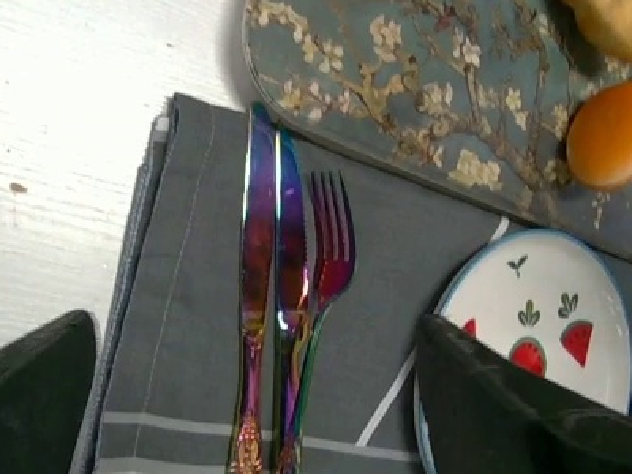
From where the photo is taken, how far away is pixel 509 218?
423 mm

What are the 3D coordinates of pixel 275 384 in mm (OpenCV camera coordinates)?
(-22, 79, 330)

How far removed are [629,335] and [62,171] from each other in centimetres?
43.0

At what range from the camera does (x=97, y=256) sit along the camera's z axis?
0.936 ft

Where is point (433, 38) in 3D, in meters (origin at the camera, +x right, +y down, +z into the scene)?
(0.072, -0.122, 0.391)

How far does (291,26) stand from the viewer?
1.113 ft

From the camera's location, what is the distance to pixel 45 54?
0.27 m

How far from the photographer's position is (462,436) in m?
0.10

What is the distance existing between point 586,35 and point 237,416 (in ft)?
1.13

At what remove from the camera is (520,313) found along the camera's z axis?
0.42 meters

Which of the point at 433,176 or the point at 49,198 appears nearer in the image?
the point at 49,198

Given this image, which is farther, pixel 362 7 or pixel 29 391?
pixel 362 7

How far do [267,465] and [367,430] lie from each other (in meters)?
0.07

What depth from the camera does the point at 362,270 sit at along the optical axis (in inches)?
14.15

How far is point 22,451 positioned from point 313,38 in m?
0.29

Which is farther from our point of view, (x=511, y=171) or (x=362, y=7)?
(x=511, y=171)

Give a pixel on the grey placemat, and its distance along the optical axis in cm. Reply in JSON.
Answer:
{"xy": [177, 394], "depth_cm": 29.8}

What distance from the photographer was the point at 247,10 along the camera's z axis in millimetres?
322
